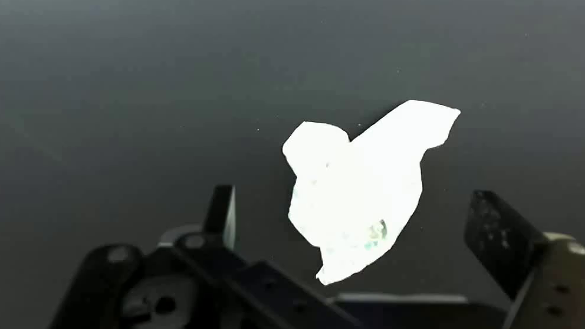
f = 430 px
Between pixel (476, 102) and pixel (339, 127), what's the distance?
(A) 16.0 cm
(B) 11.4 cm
(A)
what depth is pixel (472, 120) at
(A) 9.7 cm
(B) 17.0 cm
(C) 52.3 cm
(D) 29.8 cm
(C)
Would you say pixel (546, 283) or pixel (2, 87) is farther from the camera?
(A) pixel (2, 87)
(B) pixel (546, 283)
(A)
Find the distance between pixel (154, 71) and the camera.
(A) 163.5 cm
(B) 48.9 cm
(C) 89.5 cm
(B)
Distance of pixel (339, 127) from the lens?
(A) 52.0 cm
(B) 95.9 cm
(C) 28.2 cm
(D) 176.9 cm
(A)
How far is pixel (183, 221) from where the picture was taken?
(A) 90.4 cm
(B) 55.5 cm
(B)
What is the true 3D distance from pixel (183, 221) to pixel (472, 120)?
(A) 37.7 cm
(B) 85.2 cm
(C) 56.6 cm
(A)
